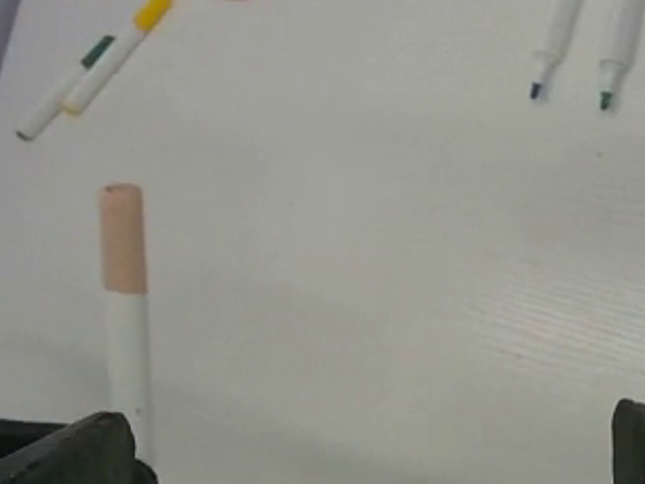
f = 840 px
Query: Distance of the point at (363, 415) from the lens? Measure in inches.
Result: 16.1 in or so.
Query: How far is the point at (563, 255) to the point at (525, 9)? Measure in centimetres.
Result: It's about 12.7 cm.
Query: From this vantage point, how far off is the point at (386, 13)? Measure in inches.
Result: That's 18.3 in.
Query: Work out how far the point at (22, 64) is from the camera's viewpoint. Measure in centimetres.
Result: It's about 73.5 cm away.
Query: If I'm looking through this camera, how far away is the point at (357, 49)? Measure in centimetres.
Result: 47.4 cm.
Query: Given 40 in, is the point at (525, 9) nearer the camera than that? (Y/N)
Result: Y.
